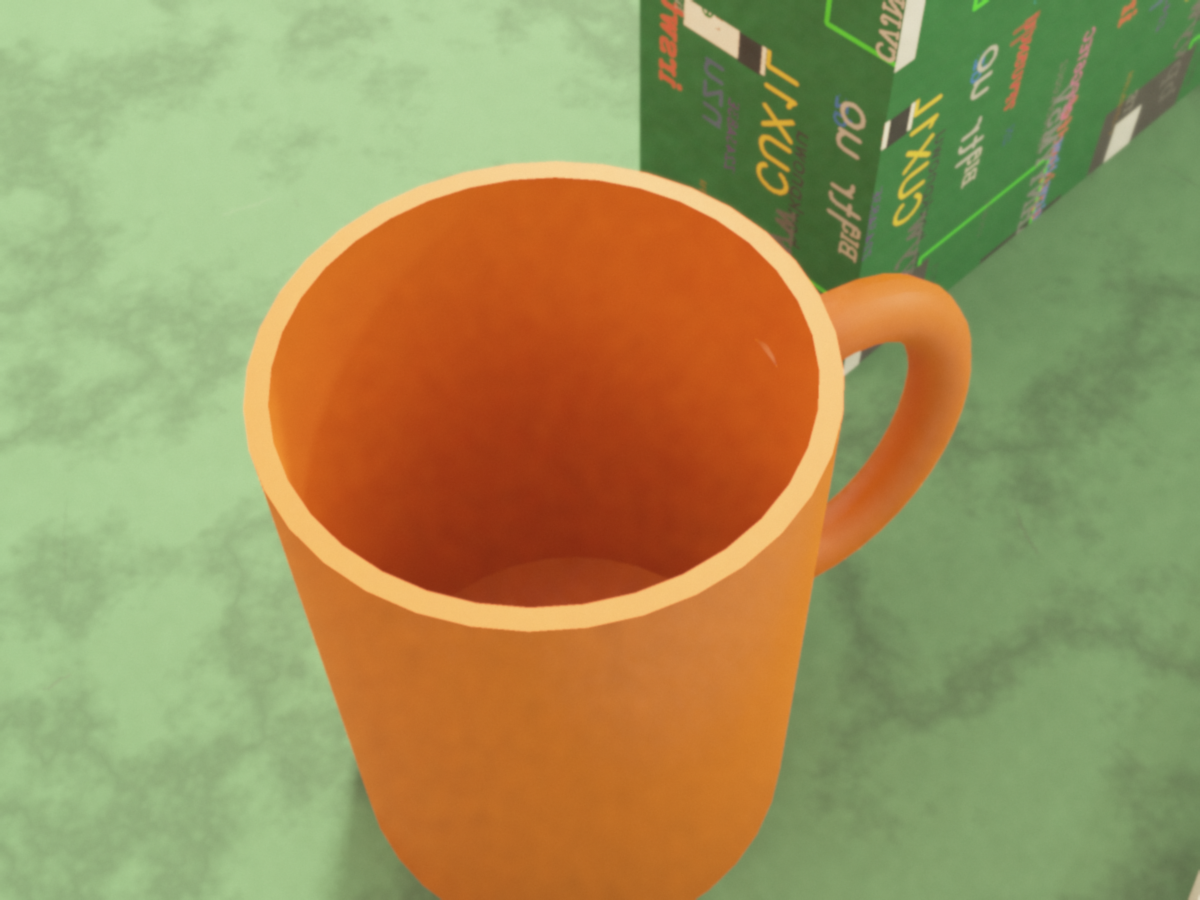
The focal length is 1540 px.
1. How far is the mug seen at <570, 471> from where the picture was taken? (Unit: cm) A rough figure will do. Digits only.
27
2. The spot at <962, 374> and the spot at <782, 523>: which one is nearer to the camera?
spot at <782, 523>
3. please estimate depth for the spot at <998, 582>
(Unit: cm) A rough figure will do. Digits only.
29
